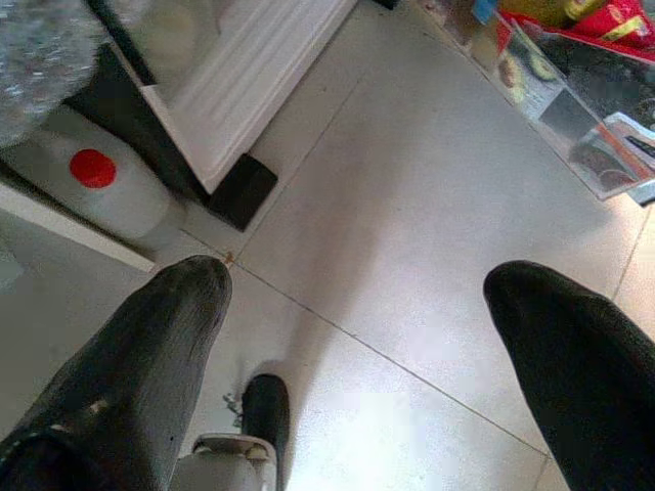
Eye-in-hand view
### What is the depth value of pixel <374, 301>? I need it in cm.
Approx. 64.9 centimeters

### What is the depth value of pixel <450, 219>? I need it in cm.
Approx. 68.5 centimeters

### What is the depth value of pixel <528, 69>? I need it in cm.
Approx. 65.7 centimeters

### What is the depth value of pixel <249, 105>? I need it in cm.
Approx. 61.0 centimeters

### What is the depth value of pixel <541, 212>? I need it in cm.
Approx. 69.2 centimeters

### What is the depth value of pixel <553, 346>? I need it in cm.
Approx. 7.8 centimeters

